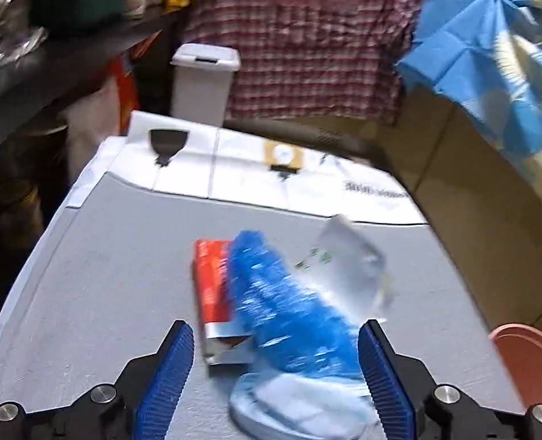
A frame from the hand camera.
| range to the spot at column 448, row 121 | 90.0 centimeters |
| range to the spot at column 309, row 176 | 48.1 centimeters |
| range to the spot at column 178, row 275 | 30.2 centimeters |
| range to the spot at column 15, row 288 | 23.3 centimeters |
| range to the spot at column 213, row 121 | 104.4 centimeters |
